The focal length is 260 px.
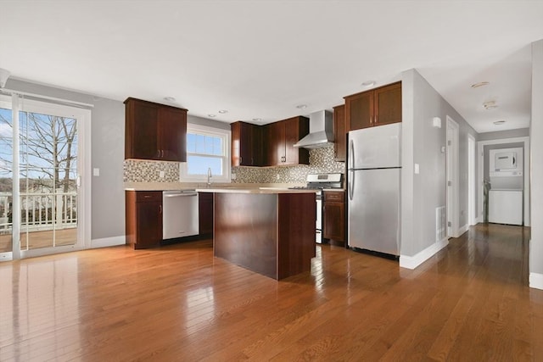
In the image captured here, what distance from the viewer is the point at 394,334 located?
1671 millimetres

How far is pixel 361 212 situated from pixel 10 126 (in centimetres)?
469

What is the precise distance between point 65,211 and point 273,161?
12.0ft

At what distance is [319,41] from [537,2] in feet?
5.05

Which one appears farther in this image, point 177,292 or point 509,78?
point 509,78

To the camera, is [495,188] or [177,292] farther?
[495,188]

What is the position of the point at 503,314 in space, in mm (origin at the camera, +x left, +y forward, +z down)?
(-1695, 1925, 979)

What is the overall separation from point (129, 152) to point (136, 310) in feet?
9.05

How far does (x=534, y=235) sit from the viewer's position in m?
2.39

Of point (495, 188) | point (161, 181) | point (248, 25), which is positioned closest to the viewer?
point (248, 25)

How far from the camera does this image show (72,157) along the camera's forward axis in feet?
12.3

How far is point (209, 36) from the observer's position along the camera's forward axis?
2320 mm

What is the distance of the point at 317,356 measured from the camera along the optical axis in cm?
145

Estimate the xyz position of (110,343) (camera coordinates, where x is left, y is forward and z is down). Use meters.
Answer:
(0.95, 1.56, 0.97)

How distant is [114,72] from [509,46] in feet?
13.4

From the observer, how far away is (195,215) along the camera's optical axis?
438cm

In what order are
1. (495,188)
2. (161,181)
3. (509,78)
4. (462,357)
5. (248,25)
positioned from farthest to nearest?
1. (495,188)
2. (161,181)
3. (509,78)
4. (248,25)
5. (462,357)

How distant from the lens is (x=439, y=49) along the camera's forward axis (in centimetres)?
253

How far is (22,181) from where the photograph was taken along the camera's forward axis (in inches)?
135

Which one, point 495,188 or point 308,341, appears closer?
point 308,341

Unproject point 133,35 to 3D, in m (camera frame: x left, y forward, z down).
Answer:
(1.20, 2.29, -1.27)

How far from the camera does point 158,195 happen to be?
3.99 metres

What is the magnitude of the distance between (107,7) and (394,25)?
221 centimetres
